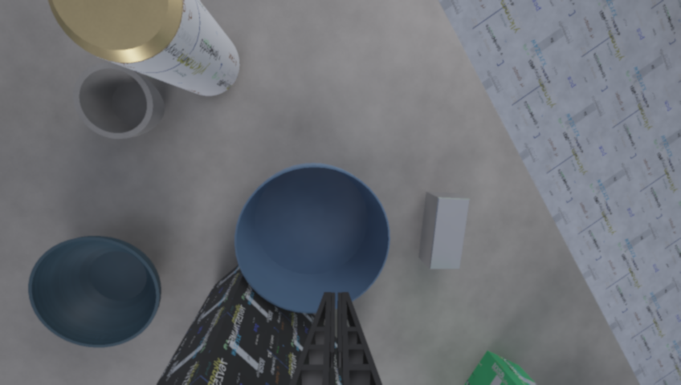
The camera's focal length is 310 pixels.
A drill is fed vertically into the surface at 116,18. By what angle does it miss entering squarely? 0 degrees
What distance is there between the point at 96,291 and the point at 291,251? 173 millimetres
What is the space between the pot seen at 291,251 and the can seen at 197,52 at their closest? 76 millimetres
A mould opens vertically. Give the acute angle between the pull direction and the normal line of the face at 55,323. 77 degrees
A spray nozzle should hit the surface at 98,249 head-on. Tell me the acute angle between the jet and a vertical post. 43 degrees
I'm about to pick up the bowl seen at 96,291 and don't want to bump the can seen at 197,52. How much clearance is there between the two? 127 millimetres
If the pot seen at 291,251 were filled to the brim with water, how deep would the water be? 55 millimetres
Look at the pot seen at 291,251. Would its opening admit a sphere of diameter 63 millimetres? Yes
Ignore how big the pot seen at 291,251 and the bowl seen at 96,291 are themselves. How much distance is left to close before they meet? 73 millimetres
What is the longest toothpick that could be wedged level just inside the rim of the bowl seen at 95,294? 89 millimetres
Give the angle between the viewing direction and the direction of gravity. 13 degrees
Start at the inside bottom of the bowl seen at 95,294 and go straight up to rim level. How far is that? 32 millimetres
